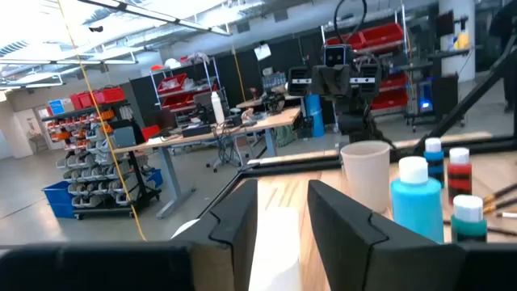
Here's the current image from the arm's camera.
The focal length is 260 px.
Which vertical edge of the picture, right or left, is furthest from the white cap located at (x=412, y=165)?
left
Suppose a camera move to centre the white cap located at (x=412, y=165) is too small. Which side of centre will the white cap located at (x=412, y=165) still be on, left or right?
right
